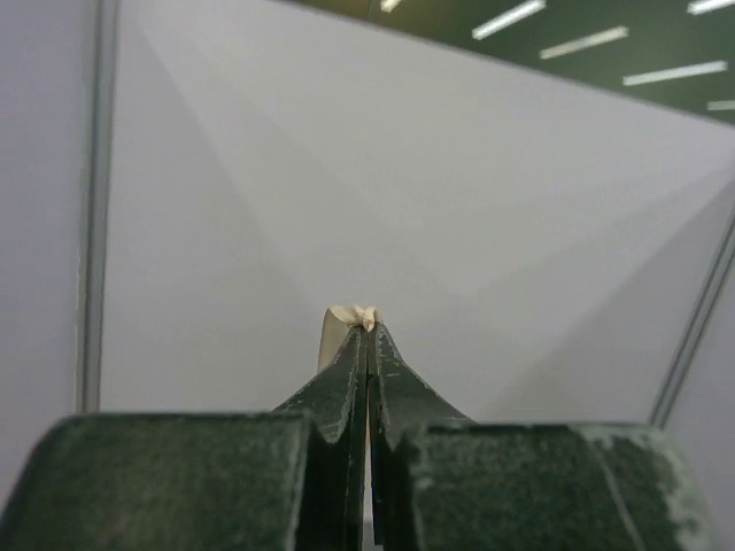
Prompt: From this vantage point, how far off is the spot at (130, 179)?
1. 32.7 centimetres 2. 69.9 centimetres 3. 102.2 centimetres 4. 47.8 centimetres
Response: 2

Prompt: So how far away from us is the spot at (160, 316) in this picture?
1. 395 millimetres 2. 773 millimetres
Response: 2

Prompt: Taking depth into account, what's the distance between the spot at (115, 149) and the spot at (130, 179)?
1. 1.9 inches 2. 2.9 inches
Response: 1

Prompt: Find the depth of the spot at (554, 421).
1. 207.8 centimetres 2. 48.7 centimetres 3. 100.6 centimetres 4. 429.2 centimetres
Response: 3

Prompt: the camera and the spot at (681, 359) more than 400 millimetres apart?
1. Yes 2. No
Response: 1

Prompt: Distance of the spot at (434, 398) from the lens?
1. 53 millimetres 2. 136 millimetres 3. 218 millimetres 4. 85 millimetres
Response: 4

